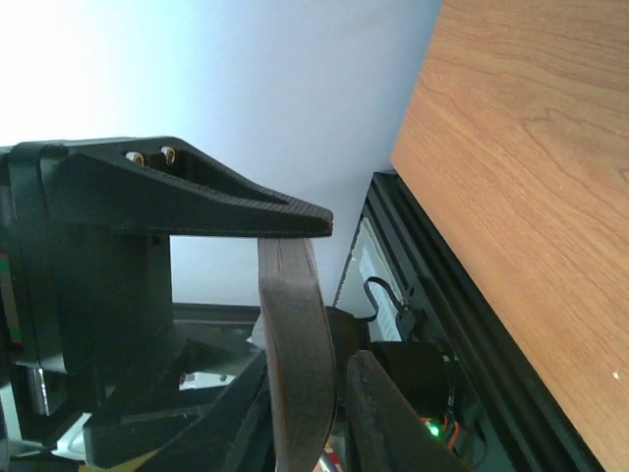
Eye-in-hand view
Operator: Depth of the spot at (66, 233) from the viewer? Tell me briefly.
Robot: 10.9cm or so.
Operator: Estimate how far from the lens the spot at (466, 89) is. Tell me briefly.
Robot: 33.6cm or so.
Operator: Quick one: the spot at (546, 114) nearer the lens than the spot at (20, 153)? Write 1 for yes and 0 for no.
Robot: 0
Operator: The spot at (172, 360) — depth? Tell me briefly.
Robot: About 15.5cm.
